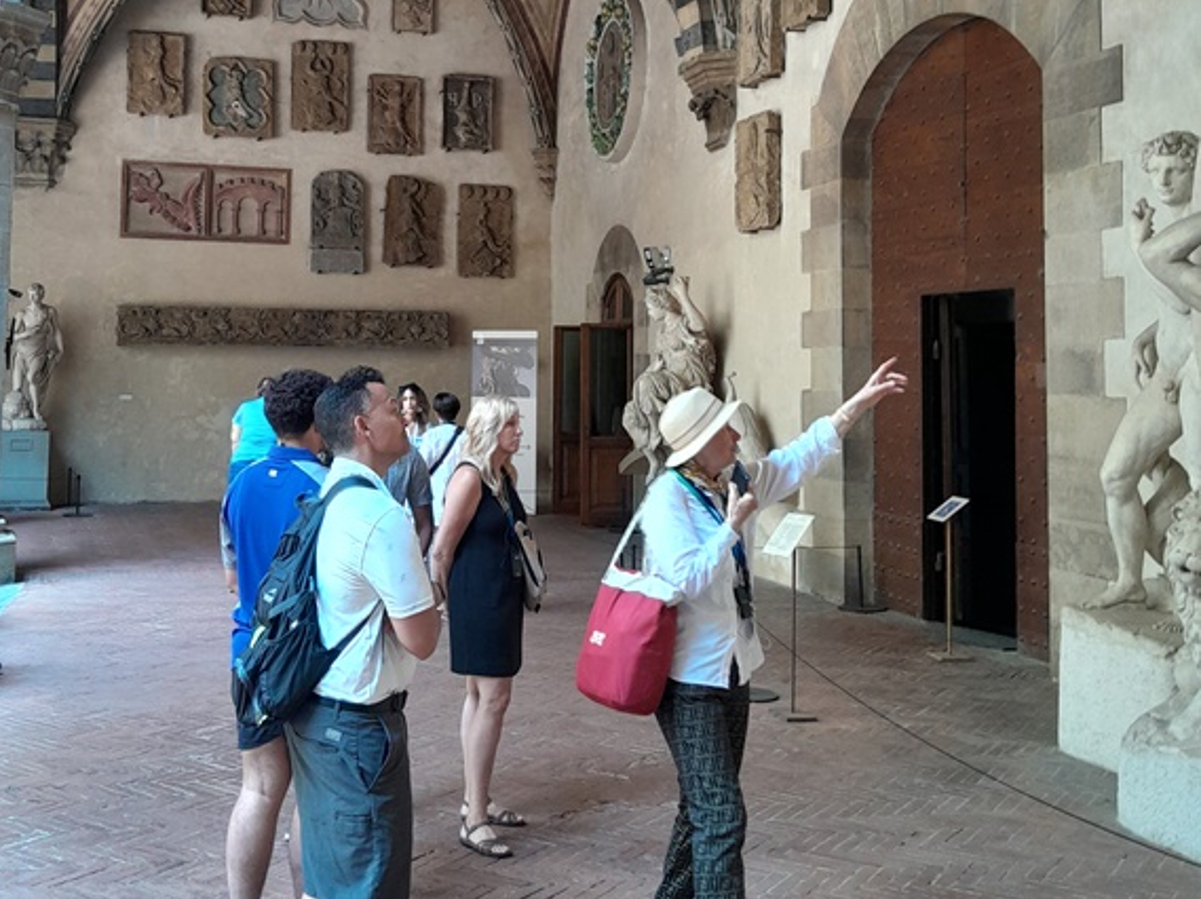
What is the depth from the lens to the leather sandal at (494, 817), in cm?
566.3
